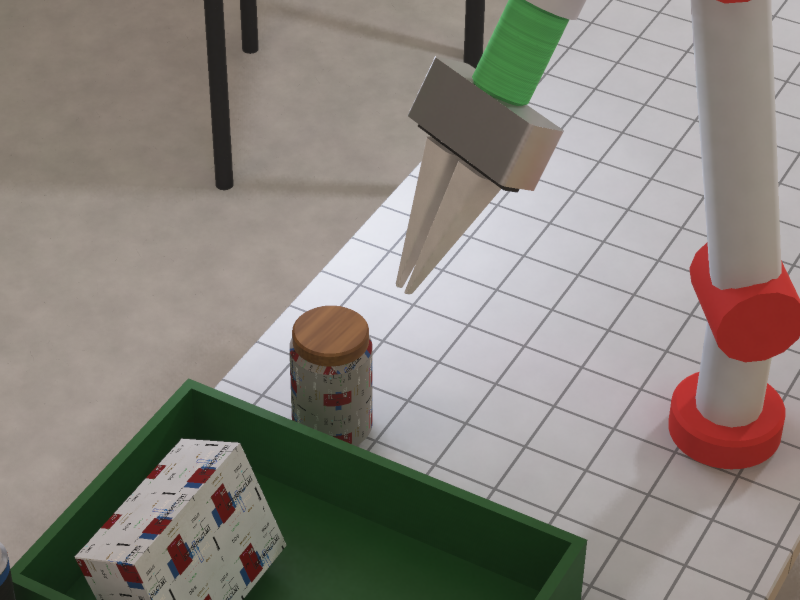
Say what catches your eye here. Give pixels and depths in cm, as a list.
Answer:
- box (186, 531): 153.0 cm

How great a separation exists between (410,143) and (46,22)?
0.719m

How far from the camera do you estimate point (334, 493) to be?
1.687 metres

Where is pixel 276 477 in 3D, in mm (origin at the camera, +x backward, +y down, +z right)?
(-1715, 154, -107)

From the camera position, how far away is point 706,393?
1.721 metres

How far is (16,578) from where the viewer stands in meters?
1.537

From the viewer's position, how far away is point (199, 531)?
1542 millimetres

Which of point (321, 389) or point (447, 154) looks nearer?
point (447, 154)

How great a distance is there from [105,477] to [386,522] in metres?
0.240

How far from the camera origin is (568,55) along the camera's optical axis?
2227mm

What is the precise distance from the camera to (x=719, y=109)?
1505 millimetres

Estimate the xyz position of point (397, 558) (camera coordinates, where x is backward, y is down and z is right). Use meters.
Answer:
(-1.652, 0.216, -0.002)

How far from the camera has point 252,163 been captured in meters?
3.133

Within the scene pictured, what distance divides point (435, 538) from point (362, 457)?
9.3 cm

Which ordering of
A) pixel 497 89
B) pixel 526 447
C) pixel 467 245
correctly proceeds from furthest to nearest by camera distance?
pixel 467 245, pixel 526 447, pixel 497 89

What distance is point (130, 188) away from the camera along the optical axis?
10.109 feet

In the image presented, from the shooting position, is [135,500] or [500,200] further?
[500,200]

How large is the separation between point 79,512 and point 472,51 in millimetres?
1447
